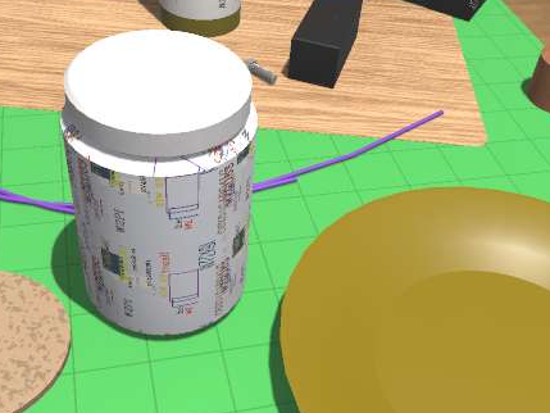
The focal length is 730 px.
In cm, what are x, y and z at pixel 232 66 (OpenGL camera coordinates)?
(-1.8, 5.9, -30.9)

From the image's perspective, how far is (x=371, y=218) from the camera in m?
0.400

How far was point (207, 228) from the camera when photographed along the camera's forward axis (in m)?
0.311

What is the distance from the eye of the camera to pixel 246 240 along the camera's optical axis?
35.1 centimetres

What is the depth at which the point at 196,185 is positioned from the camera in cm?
29.2

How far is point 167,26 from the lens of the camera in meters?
0.576

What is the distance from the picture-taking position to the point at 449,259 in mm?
402

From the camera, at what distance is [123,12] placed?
590 millimetres

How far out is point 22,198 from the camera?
41.7 centimetres

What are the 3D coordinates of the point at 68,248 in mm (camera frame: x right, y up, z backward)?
(-111, -23, -395)

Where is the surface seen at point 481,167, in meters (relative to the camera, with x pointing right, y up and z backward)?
(0.135, 0.026, -0.477)

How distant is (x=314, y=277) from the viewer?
1.198ft

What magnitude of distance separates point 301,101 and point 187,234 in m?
0.232
